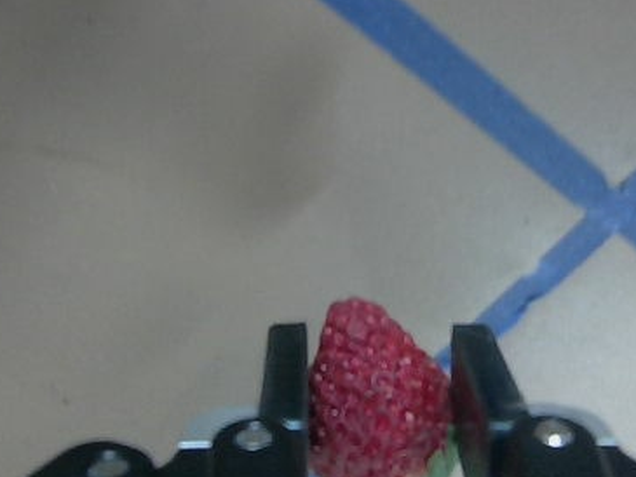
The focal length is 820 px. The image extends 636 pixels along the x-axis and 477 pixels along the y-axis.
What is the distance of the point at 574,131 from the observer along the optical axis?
0.173 meters

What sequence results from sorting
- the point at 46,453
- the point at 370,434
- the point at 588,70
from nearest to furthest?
the point at 370,434
the point at 588,70
the point at 46,453

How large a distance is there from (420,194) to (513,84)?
31 millimetres

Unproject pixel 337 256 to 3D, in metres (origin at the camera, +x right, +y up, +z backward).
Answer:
(0.004, -0.004, -0.186)

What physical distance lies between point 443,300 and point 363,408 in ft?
0.189

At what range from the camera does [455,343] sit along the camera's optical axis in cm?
15.2

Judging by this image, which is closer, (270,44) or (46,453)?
(270,44)

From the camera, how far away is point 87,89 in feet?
0.508

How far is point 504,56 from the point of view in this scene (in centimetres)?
16.1

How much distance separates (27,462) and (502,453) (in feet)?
0.453

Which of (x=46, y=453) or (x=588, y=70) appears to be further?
(x=46, y=453)

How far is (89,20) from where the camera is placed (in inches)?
5.78

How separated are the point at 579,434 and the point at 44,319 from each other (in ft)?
0.401

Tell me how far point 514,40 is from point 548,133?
24 millimetres

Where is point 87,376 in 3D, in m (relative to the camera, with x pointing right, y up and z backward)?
(-0.055, -0.033, -0.198)

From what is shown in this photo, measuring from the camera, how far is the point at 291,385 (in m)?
0.135

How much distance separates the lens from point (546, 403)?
225mm

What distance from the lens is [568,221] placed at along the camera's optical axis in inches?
7.40

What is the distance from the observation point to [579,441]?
0.364 feet

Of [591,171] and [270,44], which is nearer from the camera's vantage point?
[270,44]

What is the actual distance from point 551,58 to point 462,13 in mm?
22

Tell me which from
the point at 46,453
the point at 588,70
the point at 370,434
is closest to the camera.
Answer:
the point at 370,434

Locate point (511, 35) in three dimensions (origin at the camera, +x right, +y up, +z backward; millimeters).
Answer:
(38, 40, -158)
